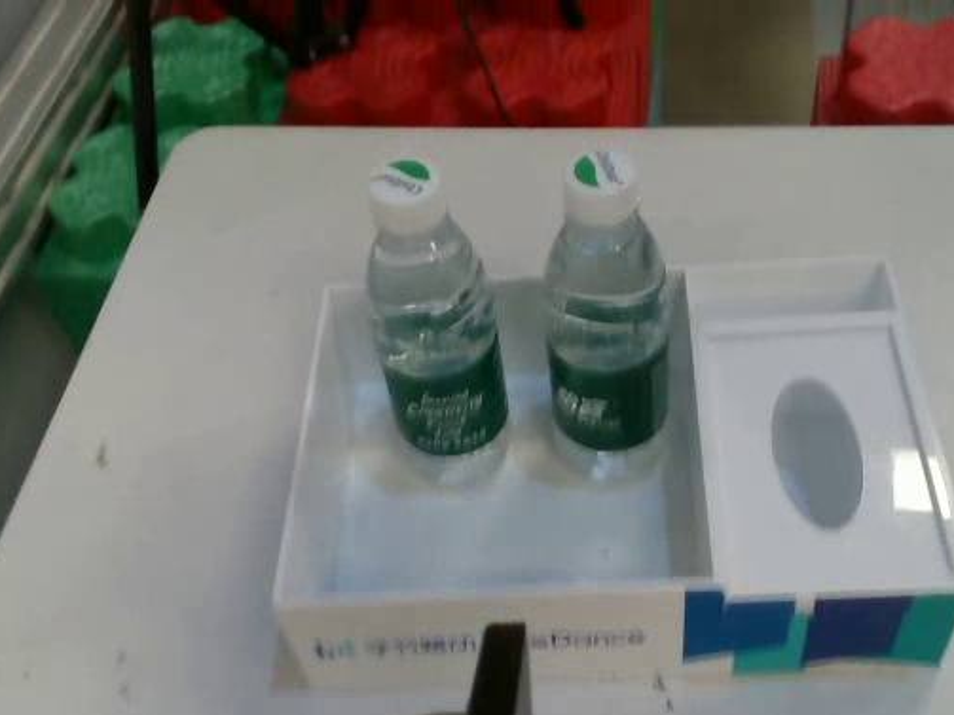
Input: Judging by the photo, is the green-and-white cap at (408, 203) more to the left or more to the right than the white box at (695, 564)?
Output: left
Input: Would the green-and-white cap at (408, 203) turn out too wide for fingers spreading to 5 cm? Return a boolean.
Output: false
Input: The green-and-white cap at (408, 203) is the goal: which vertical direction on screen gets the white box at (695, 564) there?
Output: up
